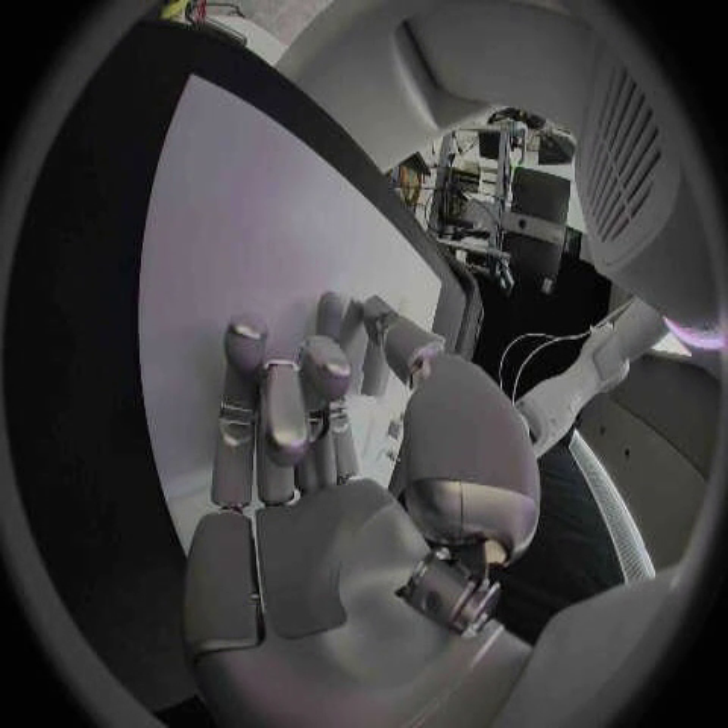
Question: closer one? point (373, 448) / point (269, 213)
Tell me briefly.
Answer: Point (269, 213), I think.

Question: How far is point (469, 169) beyond point (176, 416) as seen from the camera? Tell me briefly.
Answer: Estimated 82.3cm.

Question: Say which is more distant from the camera: point (357, 246) or point (276, 191). Tell me briefly.
Answer: Looks like point (357, 246).

Question: What's the as-the-crow-flies distance from point (269, 213) to point (176, 416)? Tell me briefly.
Answer: Around 9.7cm.

Question: Let me know the depth of point (449, 203). Tell me briefly.
Answer: The depth is 98.5cm.

Question: Taking depth into account, what's the distance between point (373, 448) and point (276, 191)? Tell me briefly.
Answer: Somewhere around 26.9cm.

